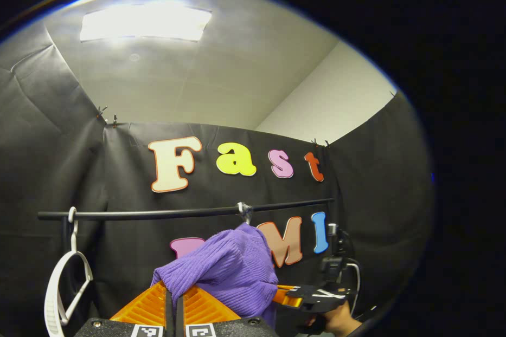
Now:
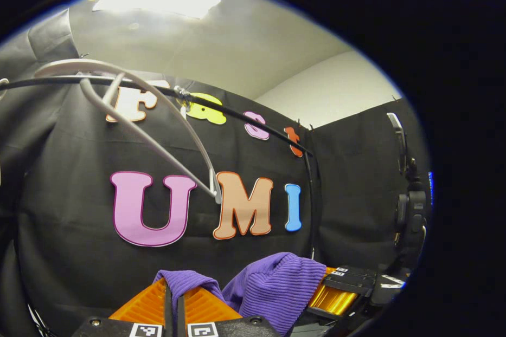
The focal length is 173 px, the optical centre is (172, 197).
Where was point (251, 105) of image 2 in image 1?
[272, 140]
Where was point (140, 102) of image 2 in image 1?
[179, 167]
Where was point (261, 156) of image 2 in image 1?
[289, 195]
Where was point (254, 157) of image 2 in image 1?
[283, 198]
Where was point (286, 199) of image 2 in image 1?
[313, 227]
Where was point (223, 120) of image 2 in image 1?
[253, 169]
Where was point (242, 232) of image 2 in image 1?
[279, 265]
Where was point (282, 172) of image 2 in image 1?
[308, 202]
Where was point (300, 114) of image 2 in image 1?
[314, 129]
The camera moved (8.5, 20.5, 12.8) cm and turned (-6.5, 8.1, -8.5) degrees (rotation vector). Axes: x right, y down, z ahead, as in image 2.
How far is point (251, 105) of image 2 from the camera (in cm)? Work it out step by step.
Same point in image 1: (272, 140)
Lens distortion: too large to triangulate
Depth by eye ≈ 83.2 cm
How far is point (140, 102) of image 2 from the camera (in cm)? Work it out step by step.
Same point in image 1: (179, 167)
Lens distortion: too large to triangulate
Depth by eye ≈ 61.4 cm
